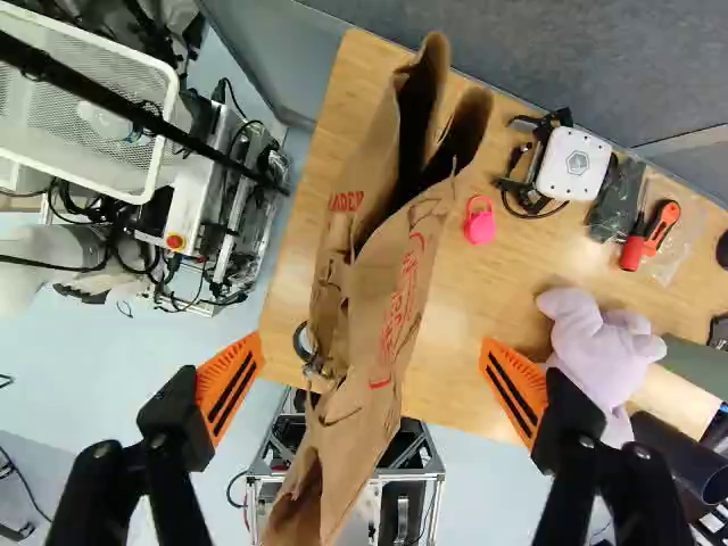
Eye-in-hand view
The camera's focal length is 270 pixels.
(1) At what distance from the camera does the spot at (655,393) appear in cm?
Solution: 58
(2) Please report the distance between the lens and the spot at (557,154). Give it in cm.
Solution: 42
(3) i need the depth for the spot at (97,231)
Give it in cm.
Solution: 60
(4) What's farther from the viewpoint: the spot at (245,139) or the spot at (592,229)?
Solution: spot at (245,139)
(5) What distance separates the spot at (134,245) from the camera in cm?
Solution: 65
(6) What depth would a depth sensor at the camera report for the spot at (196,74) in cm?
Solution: 102
